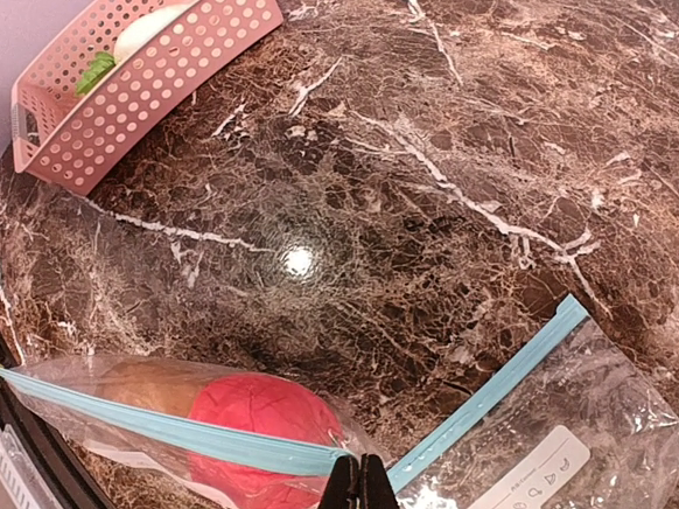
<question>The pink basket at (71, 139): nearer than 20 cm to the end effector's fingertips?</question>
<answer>No.</answer>
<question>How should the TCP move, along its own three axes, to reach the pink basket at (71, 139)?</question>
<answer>Left by 25.1 cm, up by 7.1 cm and forward by 23.3 cm.</answer>
